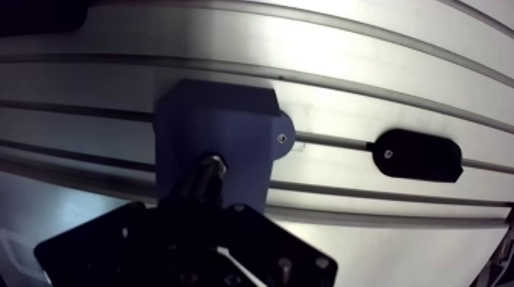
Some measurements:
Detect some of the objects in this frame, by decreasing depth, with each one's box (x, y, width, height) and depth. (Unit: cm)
- black plastic part: [369, 129, 94, 53]; 23.7 cm
- metal bolt: [212, 155, 15, 23]; 17.8 cm
- blue plastic bracket: [154, 79, 141, 133]; 17.0 cm
- metal bolt: [315, 257, 15, 12]; 9.4 cm

